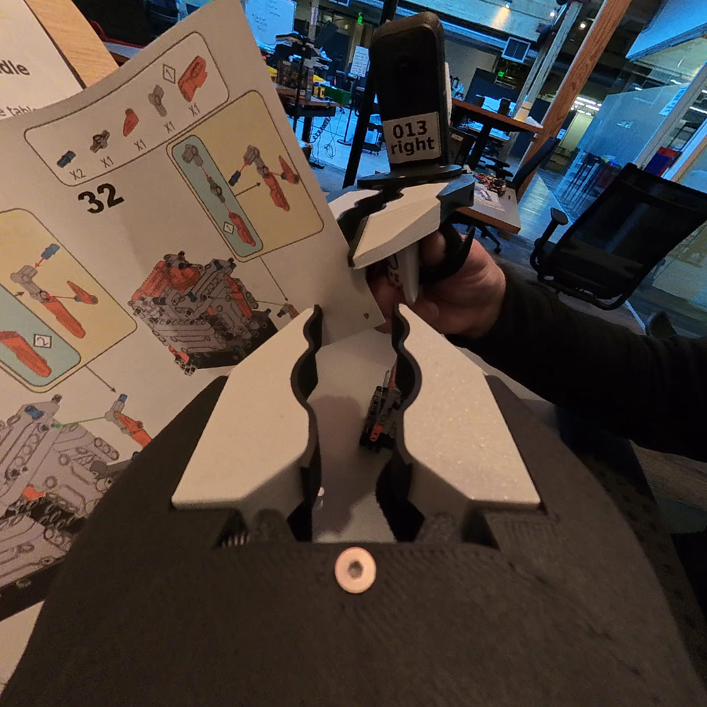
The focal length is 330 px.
What distance separates the small dark brick assembly near (383,412) from the camera (centimetres)?
Answer:
32.7 cm
which of the spot at (203,135) and the spot at (128,23) does the camera see from farther away
Answer:
The spot at (128,23)
If I drew a straight line from the small dark brick assembly near (383,412) to the booklet near (157,205), how long would it be (centimetres)?
Answer:
25.9 cm
Guess how far the booklet near (157,205) is from the lens. (in centimetres)
Answer:
11.6 cm
